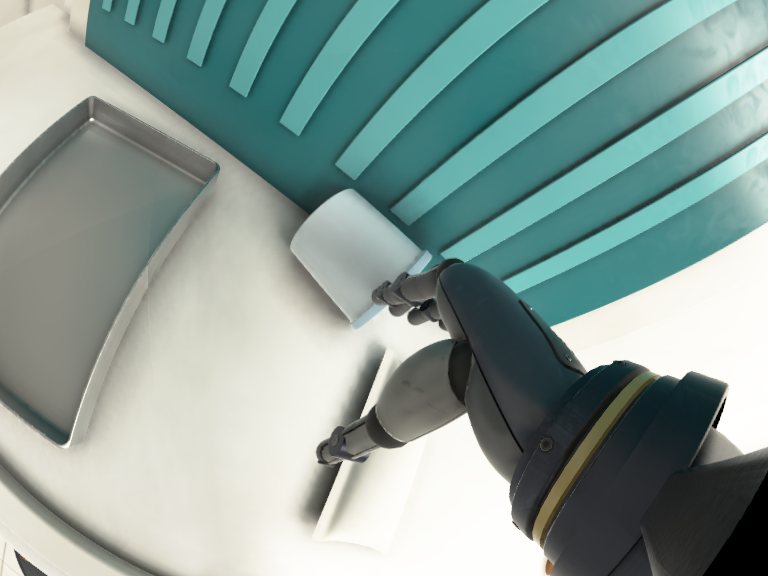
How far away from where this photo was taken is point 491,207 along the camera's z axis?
0.935ft

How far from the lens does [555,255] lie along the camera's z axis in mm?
293

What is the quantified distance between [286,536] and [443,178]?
1.225 feet

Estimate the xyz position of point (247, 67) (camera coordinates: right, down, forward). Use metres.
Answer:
(-0.139, -0.224, 0.226)

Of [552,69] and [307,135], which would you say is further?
[307,135]

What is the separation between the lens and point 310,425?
0.876 feet

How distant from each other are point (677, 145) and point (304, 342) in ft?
1.377

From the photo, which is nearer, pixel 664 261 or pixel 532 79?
pixel 532 79

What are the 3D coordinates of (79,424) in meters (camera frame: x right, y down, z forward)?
(-0.220, 0.098, 0.120)

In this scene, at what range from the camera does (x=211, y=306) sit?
0.828 ft

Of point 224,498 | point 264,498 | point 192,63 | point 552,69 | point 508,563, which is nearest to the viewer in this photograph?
point 552,69

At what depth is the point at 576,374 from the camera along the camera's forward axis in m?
0.076

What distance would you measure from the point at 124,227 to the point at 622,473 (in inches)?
14.11

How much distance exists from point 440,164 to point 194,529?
401 mm

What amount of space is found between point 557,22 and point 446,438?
463 millimetres

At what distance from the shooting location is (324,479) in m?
0.250

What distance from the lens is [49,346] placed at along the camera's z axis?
134 millimetres

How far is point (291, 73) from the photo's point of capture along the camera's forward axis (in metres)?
0.231

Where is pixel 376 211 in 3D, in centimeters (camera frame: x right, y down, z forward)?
(-0.8, -7.7, 29.7)

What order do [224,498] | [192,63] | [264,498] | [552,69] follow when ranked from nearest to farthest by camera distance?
1. [552,69]
2. [224,498]
3. [264,498]
4. [192,63]

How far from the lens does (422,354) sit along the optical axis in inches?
4.06

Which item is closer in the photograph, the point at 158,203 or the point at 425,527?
the point at 158,203

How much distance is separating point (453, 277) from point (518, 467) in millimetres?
80
